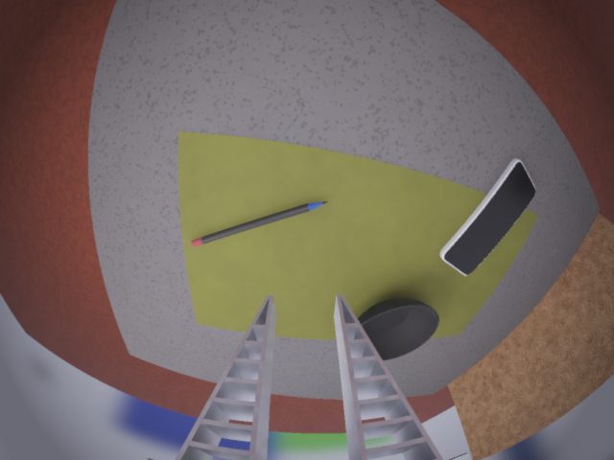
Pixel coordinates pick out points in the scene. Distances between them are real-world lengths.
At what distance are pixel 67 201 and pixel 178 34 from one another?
5.235 feet

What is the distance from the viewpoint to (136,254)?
23.8 centimetres

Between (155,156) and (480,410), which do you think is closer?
(155,156)

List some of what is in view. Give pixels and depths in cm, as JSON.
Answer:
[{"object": "bowl", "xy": [398, 326], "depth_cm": 31.1}, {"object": "phone", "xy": [490, 219], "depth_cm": 22.2}, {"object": "pen", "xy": [256, 223], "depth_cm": 21.6}]

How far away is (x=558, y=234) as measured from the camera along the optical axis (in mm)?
254

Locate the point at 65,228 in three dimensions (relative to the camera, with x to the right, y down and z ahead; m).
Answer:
(-1.619, -0.010, 1.054)

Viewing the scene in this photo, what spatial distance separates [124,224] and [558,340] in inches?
33.77

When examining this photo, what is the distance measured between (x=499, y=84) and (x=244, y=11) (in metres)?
0.238

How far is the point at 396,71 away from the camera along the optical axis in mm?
157

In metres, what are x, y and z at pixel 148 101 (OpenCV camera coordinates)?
(-0.137, -0.111, 0.157)

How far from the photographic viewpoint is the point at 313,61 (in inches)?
6.05

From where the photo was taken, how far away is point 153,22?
0.394 ft

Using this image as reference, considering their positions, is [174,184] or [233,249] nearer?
[174,184]

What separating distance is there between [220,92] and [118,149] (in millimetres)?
118

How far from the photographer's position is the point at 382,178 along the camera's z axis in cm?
20.5

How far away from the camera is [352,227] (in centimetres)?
23.0

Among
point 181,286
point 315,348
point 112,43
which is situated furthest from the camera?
point 315,348

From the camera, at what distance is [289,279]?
0.856 feet
